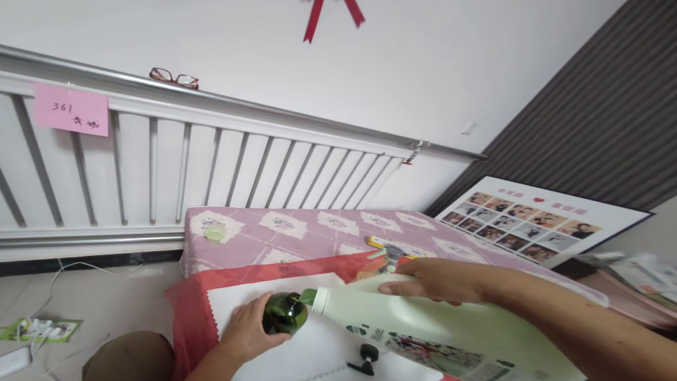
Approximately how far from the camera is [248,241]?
0.65 m

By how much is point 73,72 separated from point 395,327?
0.90 meters

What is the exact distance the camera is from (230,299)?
40.2 centimetres

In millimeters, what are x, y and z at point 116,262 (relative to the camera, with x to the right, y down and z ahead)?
(-1020, 447, 691)

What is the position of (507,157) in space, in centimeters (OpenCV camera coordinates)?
(94.1, -24.4, 182.3)

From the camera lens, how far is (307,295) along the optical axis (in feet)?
1.24

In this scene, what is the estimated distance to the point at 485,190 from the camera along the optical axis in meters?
1.83

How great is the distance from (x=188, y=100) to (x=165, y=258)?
3.364ft

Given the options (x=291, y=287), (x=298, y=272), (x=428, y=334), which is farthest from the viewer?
(x=298, y=272)

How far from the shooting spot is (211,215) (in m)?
0.72

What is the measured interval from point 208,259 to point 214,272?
0.173ft

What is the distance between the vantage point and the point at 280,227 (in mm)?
826

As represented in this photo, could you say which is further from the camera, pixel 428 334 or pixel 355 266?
pixel 355 266

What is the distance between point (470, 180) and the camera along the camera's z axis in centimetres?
191.6

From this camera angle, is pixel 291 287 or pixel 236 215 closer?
pixel 291 287

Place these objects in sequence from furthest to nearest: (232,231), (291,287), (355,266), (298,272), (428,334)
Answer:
(355,266)
(232,231)
(298,272)
(291,287)
(428,334)

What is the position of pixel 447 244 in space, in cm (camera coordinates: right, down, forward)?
(48.1, 35.0, 127.2)

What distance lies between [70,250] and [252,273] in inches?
34.09

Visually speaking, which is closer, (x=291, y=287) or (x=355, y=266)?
(x=291, y=287)

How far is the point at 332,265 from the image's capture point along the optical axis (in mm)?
708

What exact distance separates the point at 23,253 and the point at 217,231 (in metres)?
0.85

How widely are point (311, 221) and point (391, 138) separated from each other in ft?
2.10

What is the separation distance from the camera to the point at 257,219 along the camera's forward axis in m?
0.83
